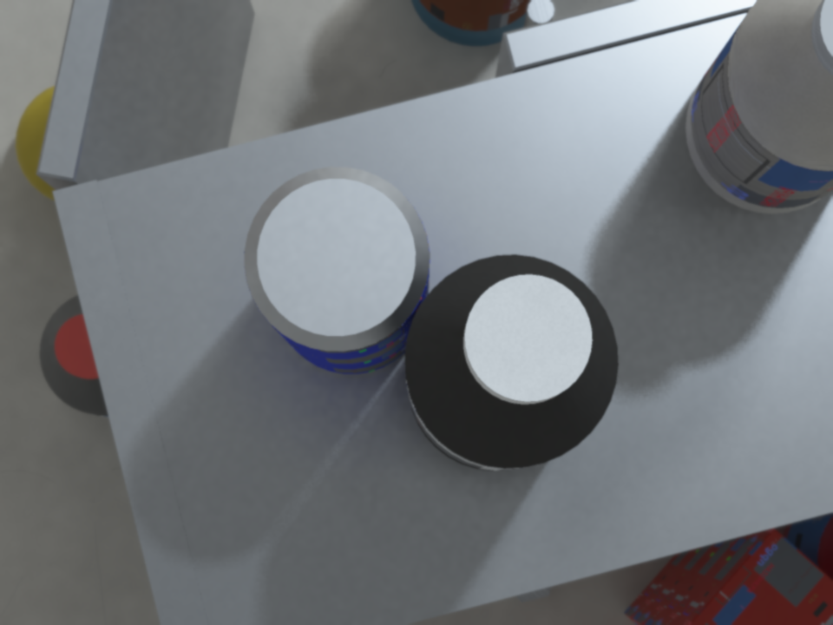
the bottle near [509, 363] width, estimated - 0.059 m
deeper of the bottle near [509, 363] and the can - The can
